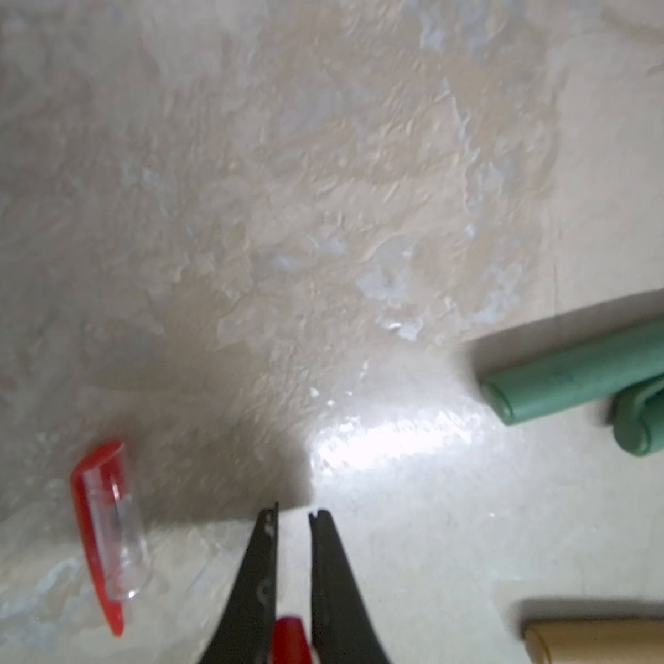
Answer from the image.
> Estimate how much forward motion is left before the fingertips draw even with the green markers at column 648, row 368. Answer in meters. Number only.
0.020
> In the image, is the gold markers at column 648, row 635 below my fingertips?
yes
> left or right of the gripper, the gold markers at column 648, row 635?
right
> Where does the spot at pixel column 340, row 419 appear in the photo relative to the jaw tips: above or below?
above
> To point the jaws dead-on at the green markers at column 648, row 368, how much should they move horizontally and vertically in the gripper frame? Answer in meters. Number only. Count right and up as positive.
(0.094, 0.033)
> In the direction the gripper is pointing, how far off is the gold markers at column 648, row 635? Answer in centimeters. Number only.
1.0
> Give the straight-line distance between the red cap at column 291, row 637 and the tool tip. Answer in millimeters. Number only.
37
